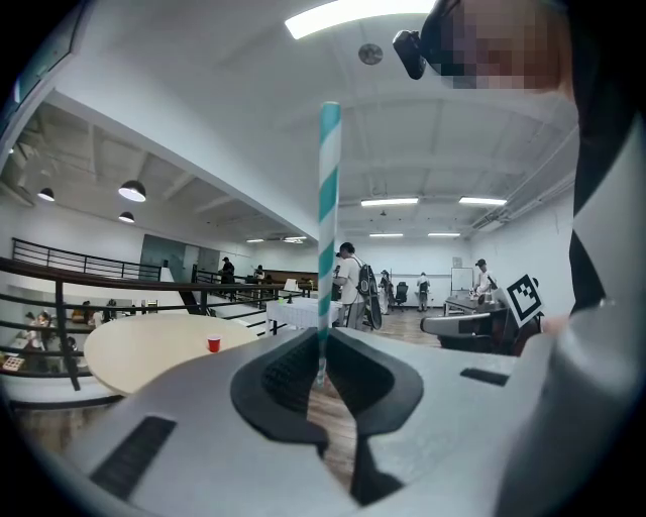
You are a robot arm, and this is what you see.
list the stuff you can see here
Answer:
A striped straw, black gripper fingers, a round table, a red cup, railings, ceiling lights and several people.
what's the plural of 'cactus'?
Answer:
The plural of cactus is cacti, though cactuses is also accepted.
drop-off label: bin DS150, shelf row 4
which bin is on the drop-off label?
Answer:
The bin on the label is DS150.
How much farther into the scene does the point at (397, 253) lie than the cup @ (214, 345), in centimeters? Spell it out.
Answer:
Five hundred forty centimetres
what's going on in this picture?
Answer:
A gripper holds a striped straw in a large white-walled room with a round table, railings and people in the background.
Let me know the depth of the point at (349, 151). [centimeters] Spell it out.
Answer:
Two hundred seventy centimetres
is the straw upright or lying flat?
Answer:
Upright
